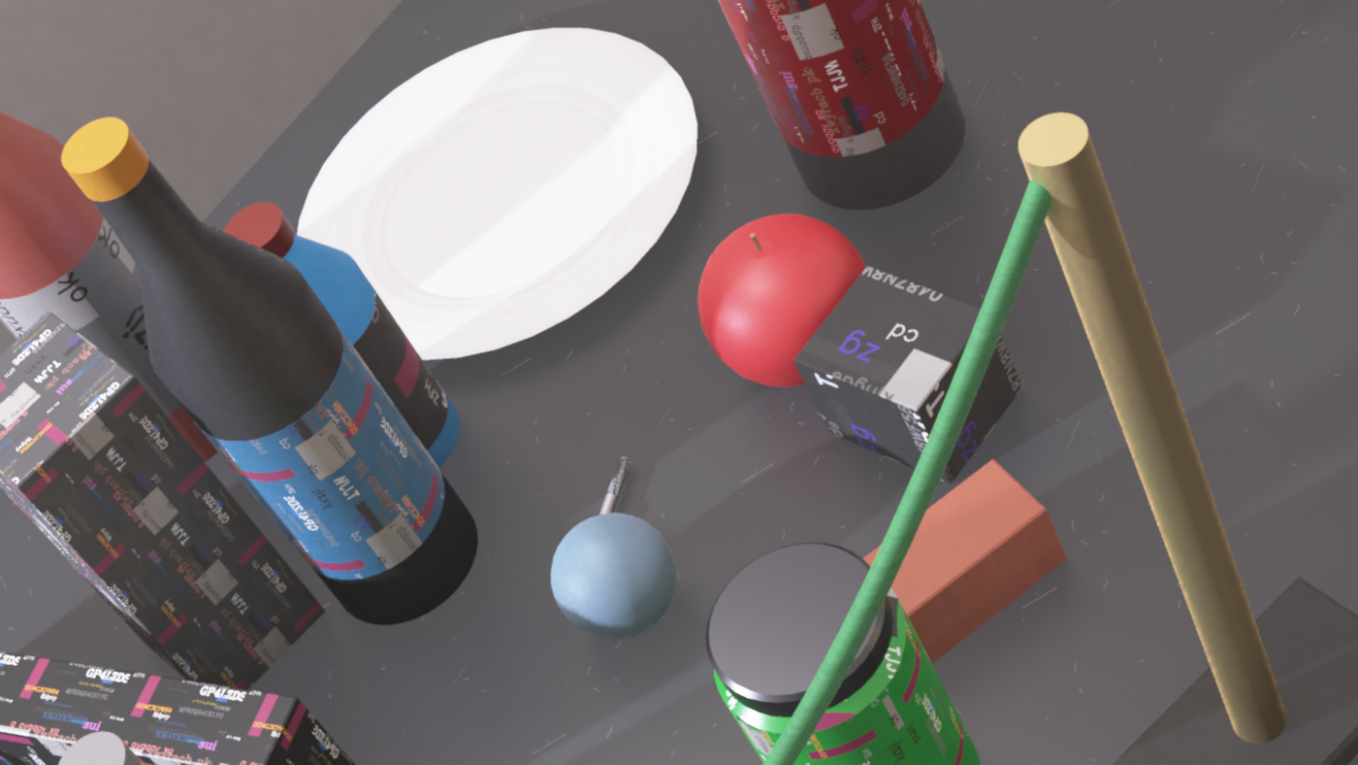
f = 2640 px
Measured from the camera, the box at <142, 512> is 1.171 m away.
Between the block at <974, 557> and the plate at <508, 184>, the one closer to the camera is the block.
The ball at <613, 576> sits 1.160 m from the camera.
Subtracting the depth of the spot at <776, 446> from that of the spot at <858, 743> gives -0.237 m.
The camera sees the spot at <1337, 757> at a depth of 1.027 m.
